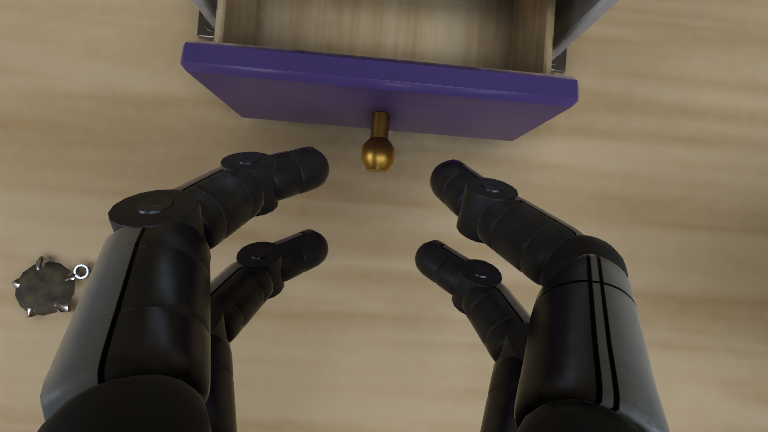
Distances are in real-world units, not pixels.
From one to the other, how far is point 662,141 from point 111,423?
304 mm

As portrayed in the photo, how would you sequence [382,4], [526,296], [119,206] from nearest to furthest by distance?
[119,206]
[382,4]
[526,296]

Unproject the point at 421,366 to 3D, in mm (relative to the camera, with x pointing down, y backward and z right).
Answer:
(99, -219, 25)

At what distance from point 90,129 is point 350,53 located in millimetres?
174

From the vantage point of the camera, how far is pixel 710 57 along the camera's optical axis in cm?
23.2

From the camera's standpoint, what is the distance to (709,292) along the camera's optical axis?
22.8 centimetres

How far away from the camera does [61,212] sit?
0.211 meters

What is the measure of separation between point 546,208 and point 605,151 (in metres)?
0.057

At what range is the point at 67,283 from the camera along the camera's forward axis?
205mm

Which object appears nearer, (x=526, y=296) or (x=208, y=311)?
(x=208, y=311)

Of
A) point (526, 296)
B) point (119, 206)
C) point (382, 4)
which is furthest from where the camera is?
point (526, 296)

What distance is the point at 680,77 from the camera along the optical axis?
0.230m

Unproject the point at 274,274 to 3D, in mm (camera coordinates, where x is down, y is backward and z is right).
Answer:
(22, -122, -40)

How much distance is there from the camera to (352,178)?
0.219 metres

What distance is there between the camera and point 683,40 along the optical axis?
231mm

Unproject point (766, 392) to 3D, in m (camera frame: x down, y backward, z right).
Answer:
(0.122, -0.228, 0.264)

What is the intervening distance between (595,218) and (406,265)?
0.133 meters

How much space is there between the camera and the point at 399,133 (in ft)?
0.726

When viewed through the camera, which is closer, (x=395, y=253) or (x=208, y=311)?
(x=208, y=311)

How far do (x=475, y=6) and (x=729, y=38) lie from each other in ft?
0.620

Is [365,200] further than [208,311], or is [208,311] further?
[365,200]

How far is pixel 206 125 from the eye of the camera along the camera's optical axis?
216mm

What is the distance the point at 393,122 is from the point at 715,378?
10.98 inches
